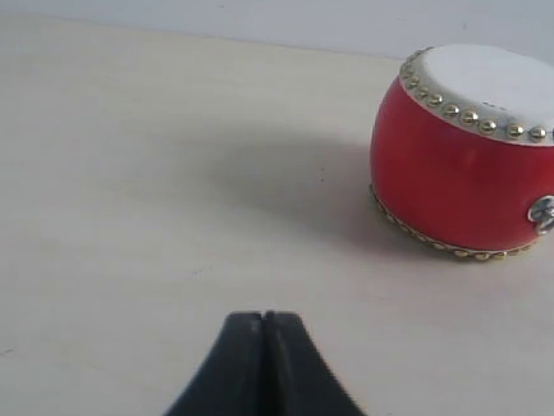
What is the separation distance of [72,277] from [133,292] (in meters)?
0.037

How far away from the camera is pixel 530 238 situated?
40.3 cm

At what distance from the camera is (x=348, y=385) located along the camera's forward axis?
12.78 inches

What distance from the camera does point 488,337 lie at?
1.195 feet

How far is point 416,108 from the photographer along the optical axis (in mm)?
373

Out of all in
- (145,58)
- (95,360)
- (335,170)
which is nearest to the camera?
(95,360)

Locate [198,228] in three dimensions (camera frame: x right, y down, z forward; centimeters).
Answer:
(-5.1, 1.3, 40.7)

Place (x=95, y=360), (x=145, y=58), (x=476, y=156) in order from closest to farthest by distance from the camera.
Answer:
(x=95, y=360) < (x=476, y=156) < (x=145, y=58)

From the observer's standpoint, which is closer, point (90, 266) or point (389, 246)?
point (90, 266)

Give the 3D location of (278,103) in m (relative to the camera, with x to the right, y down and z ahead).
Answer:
(0.001, -0.093, 0.557)

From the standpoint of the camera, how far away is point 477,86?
0.372 metres

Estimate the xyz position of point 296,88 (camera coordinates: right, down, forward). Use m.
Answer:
(0.018, -0.110, 0.581)

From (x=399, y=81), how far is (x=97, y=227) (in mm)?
211

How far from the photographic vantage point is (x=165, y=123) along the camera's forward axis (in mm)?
507

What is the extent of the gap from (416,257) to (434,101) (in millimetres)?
105

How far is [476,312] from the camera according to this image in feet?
1.243

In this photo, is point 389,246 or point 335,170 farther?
point 335,170

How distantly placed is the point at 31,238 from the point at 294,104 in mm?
267

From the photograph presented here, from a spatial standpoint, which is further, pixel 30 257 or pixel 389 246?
pixel 389 246

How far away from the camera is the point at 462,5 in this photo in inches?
24.33

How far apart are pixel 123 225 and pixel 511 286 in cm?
24.7

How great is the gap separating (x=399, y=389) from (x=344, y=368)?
2.9 centimetres

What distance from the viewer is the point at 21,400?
295 mm
